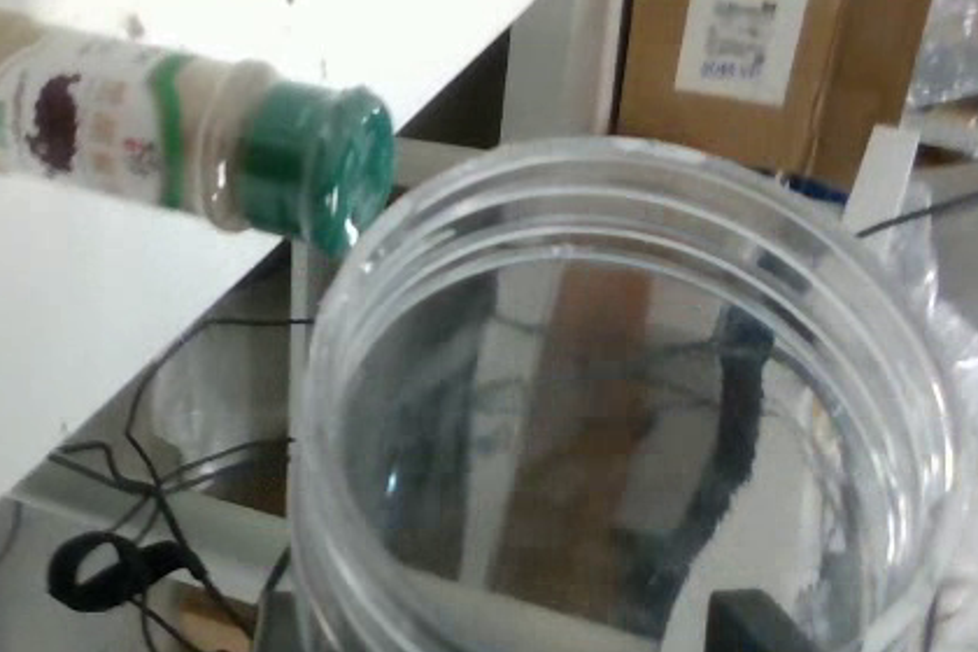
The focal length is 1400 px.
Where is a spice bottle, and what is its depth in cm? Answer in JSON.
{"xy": [215, 140], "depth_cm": 30.5}
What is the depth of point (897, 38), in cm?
115.7
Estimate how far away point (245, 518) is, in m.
0.86
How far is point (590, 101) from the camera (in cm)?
125.5
